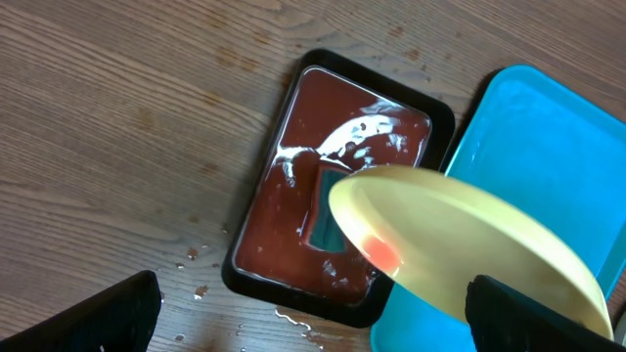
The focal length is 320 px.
What's the sideways correction so the jaws line up with the small dark teal block at pixel (x=320, y=211)? 0.7 centimeters right
Distance from the jaw tips to the small dark teal block at pixel (x=320, y=211) along the approach axis? 23.2 centimeters
